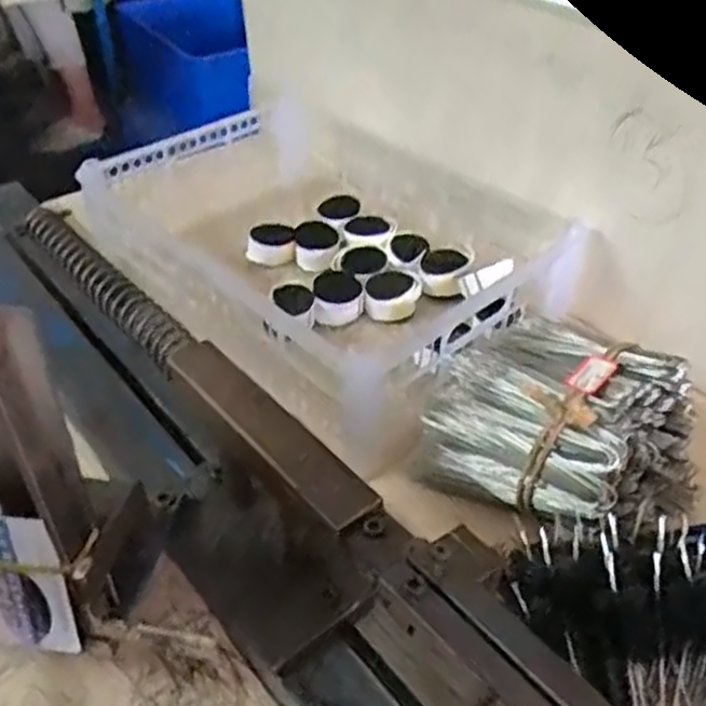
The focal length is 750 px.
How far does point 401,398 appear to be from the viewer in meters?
0.572

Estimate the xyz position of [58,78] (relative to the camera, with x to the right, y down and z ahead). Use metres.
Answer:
(-0.784, -0.732, 2.008)

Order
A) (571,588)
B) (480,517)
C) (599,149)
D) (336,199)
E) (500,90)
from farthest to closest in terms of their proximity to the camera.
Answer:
(336,199), (500,90), (599,149), (480,517), (571,588)

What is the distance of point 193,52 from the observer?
6.601ft

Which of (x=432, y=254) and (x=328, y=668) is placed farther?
(x=432, y=254)

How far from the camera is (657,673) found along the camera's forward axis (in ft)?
1.311

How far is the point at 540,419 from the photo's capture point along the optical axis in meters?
0.538

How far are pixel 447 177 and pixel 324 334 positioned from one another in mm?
203

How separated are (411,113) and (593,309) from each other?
26.4cm

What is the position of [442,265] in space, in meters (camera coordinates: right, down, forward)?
(0.087, -0.086, 0.733)

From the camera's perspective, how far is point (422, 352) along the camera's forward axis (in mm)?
568

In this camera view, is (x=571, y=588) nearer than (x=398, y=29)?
Yes

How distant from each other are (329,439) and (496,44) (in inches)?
14.77

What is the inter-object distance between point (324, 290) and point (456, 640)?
1.404 ft

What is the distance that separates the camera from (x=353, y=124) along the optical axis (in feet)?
2.636

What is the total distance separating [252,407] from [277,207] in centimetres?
46.7

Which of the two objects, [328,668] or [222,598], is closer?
[328,668]

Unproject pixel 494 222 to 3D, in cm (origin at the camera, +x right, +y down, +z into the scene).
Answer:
(13.4, -12.3, 71.0)

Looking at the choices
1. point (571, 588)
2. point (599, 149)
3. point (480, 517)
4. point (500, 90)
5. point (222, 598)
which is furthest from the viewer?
point (500, 90)

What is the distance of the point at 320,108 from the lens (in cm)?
81.6

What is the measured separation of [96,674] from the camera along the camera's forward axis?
1.527 feet

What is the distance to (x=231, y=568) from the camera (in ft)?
1.586

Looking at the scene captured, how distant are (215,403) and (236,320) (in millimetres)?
270
